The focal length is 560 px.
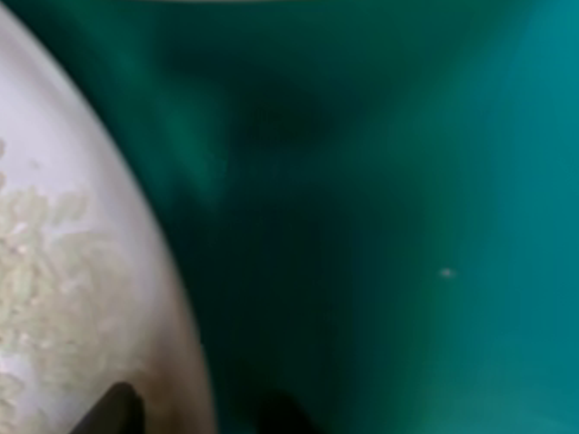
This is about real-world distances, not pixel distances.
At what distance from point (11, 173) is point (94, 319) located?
0.030 m

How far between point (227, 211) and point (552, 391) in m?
0.063

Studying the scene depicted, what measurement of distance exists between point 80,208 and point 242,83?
0.036m

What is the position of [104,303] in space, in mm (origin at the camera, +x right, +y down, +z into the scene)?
(-33, 15, 97)

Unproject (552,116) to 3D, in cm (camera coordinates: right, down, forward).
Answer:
(4.0, -1.6, 9.4)

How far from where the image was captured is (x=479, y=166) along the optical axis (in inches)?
3.77

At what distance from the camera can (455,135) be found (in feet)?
0.312

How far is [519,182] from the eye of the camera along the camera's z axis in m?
0.096

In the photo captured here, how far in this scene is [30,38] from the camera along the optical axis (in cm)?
9.1

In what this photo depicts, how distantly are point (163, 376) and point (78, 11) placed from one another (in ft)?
0.216

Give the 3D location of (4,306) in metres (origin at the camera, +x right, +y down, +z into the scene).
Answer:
(-0.052, 0.016, 0.095)

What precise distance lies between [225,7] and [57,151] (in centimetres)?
3.8

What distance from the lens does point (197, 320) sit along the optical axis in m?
0.100

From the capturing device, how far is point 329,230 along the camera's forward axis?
0.321ft

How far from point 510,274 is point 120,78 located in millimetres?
73

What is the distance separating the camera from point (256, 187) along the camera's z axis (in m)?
0.097

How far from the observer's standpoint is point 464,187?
0.096m

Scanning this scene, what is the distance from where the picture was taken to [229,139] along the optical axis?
95 millimetres
